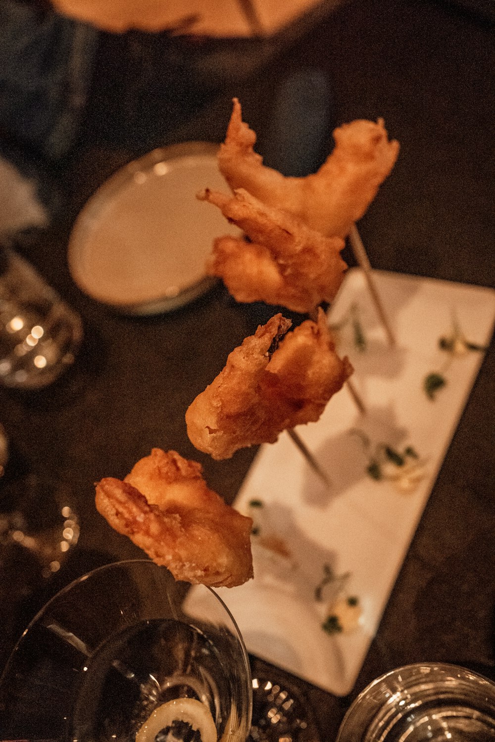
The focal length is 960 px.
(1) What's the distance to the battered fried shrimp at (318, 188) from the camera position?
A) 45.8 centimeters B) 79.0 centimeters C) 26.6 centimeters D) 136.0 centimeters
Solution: A
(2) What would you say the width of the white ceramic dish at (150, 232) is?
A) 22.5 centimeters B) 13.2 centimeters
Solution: B
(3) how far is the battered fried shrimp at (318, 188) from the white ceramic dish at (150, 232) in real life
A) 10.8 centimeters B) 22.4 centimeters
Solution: B
